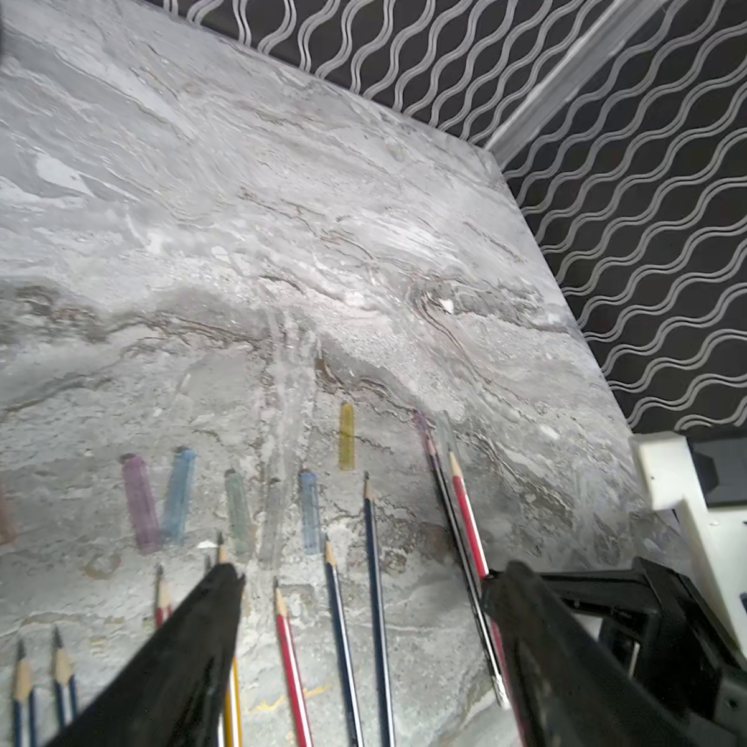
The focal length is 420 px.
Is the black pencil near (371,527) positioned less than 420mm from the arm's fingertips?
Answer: yes
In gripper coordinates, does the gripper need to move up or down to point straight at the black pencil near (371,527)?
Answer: down
